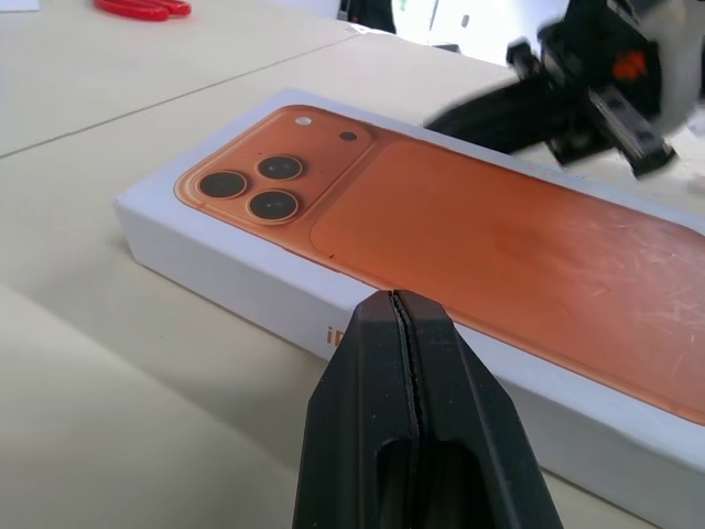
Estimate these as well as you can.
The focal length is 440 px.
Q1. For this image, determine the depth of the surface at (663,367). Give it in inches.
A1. 4.1 inches

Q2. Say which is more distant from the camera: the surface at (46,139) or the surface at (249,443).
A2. the surface at (46,139)

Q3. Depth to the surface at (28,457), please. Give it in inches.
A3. 3.7 inches

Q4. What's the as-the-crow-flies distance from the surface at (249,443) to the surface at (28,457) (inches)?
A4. 1.9 inches

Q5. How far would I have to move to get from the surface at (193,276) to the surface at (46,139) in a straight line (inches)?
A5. 5.5 inches

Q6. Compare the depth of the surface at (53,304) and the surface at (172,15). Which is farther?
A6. the surface at (172,15)

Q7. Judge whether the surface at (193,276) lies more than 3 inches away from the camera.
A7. yes

